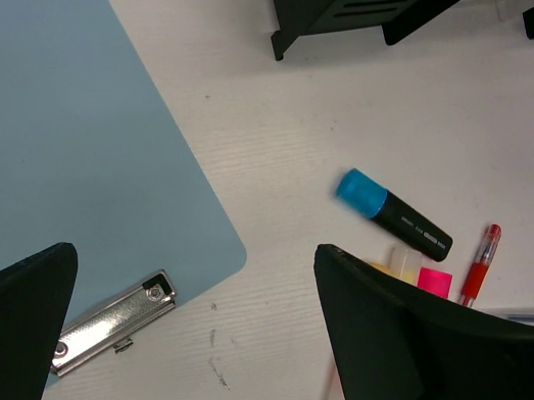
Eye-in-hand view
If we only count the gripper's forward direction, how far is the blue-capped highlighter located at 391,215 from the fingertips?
4.1 inches
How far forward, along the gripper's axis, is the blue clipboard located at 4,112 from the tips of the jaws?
5.5 inches
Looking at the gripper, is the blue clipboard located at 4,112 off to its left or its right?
left
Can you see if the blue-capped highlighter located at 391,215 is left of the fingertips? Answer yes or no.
no
